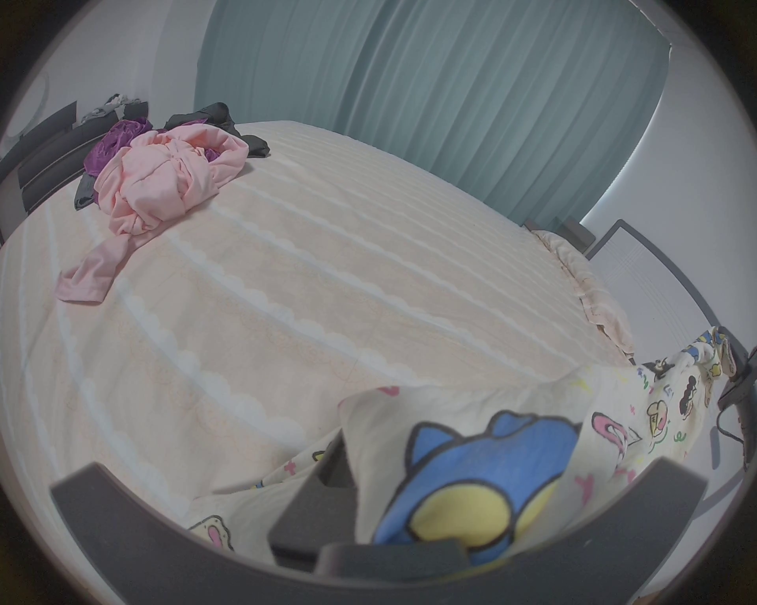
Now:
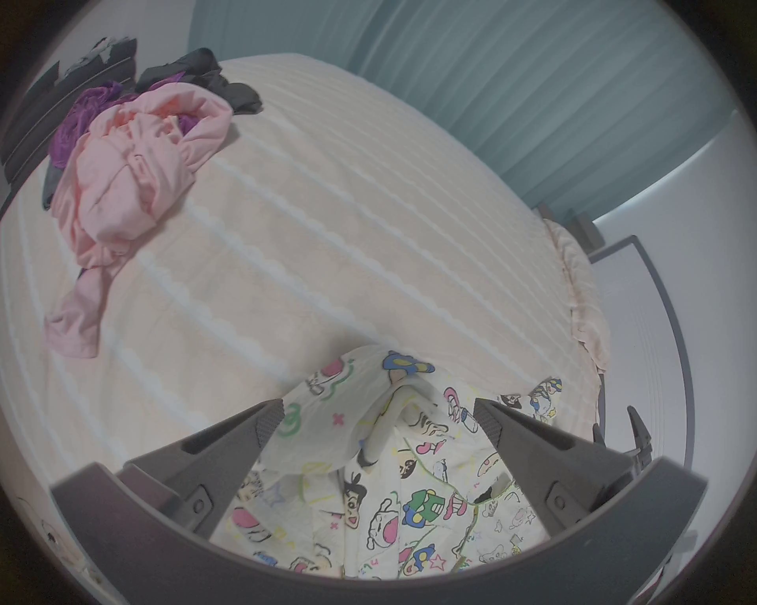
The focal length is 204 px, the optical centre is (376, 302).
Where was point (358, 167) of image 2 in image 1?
[352, 189]
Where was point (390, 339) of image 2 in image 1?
[397, 298]
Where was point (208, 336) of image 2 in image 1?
[218, 287]
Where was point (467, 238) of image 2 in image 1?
[457, 236]
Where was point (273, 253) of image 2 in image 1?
[284, 234]
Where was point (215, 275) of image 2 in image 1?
[232, 246]
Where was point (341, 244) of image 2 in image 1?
[343, 232]
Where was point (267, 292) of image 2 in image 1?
[277, 258]
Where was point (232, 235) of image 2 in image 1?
[249, 223]
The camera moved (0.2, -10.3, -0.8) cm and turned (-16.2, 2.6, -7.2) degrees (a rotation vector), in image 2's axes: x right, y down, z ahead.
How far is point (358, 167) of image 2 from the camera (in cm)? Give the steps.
Match in image 1: (352, 189)
Lens distortion: too large to triangulate
Estimated depth ≈ 31.1 cm
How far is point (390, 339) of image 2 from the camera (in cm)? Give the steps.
Match in image 1: (397, 298)
Lens distortion: small
Corrected for the turn = (397, 298) rotated by (16.2, -2.6, 7.2) degrees = (392, 241)
Disparity in y = 241 − 339 = -98 px
Pixels from centre = 241 − 302 = -61 px
Depth = (focal length × move down − pixels from centre × move ahead) ÷ disparity = (204 × (-10.3) − (-61) × (-0.8)) ÷ (-98) = (-2101.2 − 48.8) ÷ (-98) = -2150 ÷ (-98) = 21.9 cm
